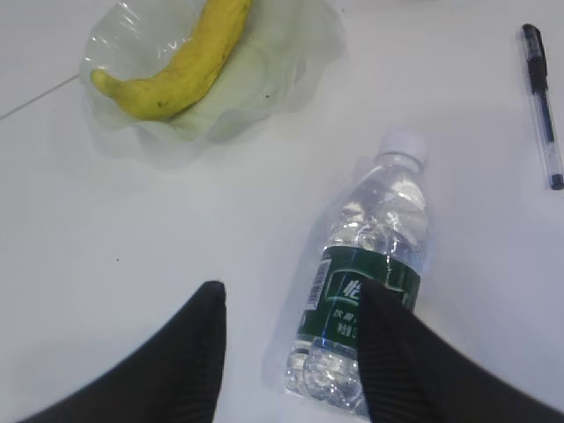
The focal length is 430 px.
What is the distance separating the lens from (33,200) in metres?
0.395

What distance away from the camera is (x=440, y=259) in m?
0.291

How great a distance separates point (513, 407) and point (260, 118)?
1.099 feet

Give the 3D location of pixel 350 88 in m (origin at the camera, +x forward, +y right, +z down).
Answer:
(0.374, 0.059, -0.093)

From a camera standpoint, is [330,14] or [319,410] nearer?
[319,410]

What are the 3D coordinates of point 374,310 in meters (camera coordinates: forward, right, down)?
(0.098, 0.021, 0.026)

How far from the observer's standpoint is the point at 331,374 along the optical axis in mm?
224

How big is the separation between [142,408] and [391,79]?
1.149 ft

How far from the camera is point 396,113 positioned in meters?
0.352

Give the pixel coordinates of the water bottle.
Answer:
(366, 278)

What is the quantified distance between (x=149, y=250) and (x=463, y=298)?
0.759 feet

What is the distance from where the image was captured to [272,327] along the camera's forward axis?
0.295 m

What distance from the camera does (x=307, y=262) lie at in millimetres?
311

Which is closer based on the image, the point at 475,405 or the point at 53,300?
the point at 475,405

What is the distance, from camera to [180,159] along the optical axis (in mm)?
379

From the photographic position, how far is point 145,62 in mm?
420

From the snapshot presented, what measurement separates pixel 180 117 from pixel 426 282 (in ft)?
0.823
